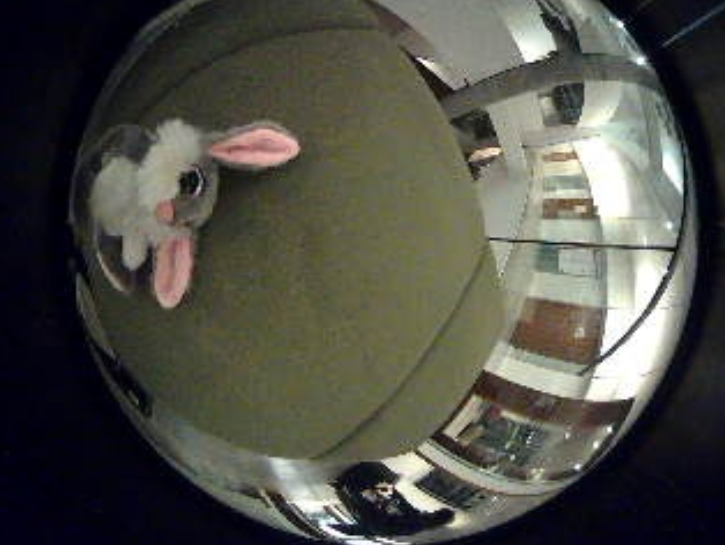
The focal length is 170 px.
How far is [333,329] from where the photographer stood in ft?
0.685

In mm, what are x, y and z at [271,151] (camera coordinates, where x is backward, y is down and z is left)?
(-105, -89, 75)

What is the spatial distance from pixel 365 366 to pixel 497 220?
137.73 inches

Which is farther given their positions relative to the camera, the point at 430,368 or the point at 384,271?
the point at 430,368

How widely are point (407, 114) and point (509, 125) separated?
5294mm

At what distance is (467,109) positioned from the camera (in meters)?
2.480

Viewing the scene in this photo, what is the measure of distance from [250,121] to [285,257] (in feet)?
0.461

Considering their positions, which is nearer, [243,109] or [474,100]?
[243,109]

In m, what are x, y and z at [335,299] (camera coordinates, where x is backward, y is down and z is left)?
(-0.201, 0.031, 0.030)

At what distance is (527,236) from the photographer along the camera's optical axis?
2062 millimetres

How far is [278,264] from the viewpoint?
0.161m

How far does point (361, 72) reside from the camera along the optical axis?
0.433 feet

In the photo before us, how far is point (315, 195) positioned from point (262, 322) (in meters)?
0.141

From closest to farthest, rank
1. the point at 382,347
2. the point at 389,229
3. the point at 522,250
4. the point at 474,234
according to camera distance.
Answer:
the point at 389,229, the point at 382,347, the point at 474,234, the point at 522,250

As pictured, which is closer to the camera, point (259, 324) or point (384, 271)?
point (259, 324)

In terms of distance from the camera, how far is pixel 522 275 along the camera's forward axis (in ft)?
6.357

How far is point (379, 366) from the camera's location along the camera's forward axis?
0.872ft

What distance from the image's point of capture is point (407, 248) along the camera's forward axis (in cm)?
23.8

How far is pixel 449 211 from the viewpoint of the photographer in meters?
0.273

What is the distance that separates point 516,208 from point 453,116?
3.005m

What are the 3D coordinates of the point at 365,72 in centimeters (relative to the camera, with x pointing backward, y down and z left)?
(-13.4, -26.9, 0.4)

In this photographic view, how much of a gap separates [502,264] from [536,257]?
77.8cm

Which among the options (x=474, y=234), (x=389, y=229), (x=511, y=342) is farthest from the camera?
(x=511, y=342)
